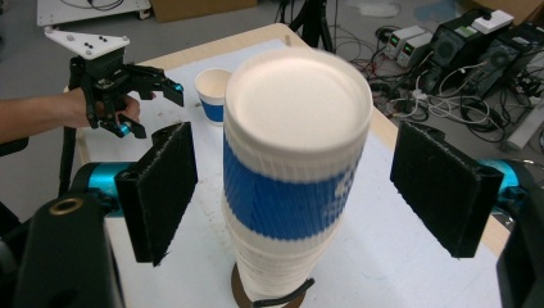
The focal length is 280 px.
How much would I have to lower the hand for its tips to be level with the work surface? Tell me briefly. I'd estimate 33.4cm.
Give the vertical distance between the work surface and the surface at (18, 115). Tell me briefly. It's 11.4cm up.
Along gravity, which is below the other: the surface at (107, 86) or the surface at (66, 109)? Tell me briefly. It's the surface at (66, 109).
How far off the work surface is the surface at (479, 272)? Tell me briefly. Its height is 0.0cm.
